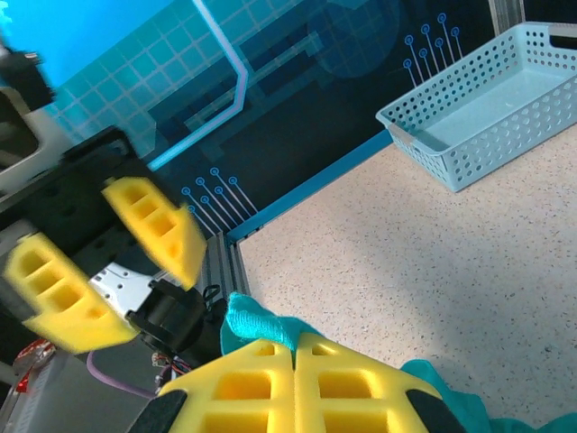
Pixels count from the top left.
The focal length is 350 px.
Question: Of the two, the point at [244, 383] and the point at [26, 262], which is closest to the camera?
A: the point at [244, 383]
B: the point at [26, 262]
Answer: A

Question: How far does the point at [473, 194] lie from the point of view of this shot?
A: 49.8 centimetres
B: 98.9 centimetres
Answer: A

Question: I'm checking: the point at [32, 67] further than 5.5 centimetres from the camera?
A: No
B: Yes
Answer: B

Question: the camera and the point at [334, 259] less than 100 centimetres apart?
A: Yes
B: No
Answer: A

